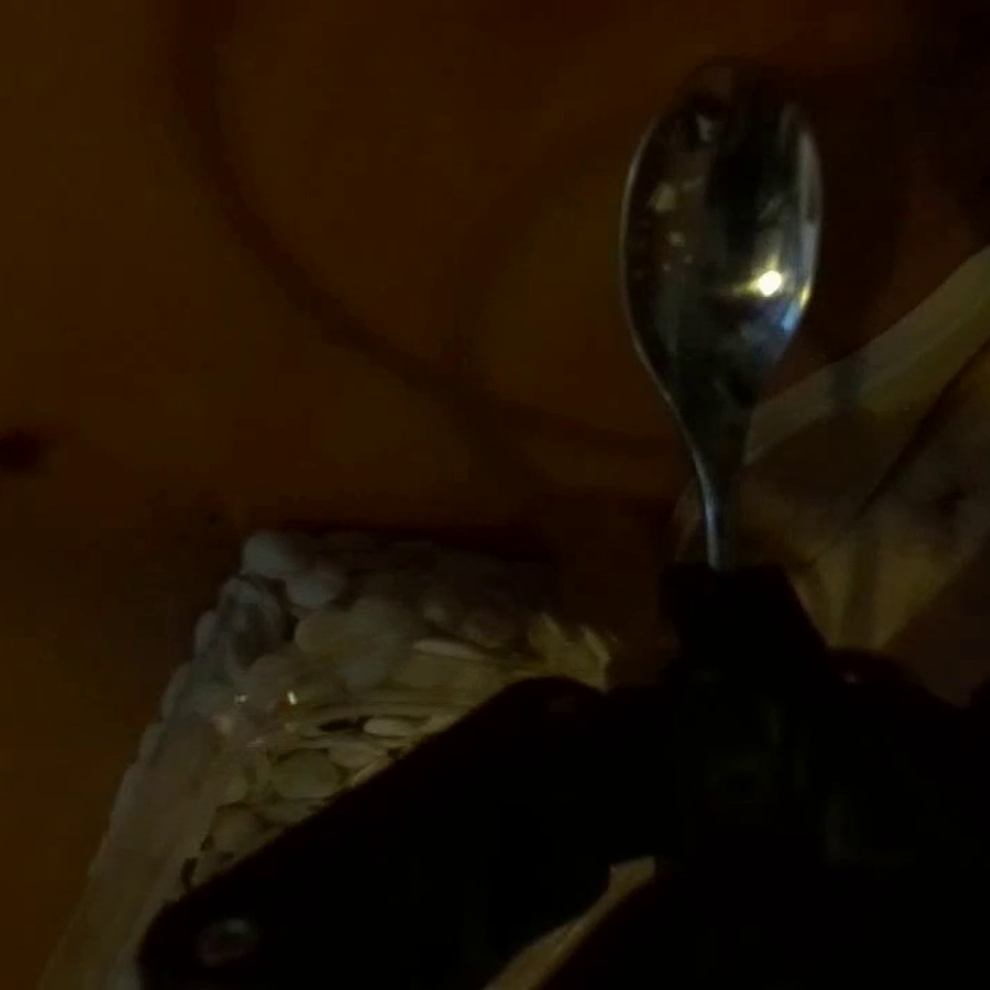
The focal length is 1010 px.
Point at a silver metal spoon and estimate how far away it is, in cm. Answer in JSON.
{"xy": [722, 234], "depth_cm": 15.6}
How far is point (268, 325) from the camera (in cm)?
19.8
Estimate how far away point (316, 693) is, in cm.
23.0
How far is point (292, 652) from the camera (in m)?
0.223
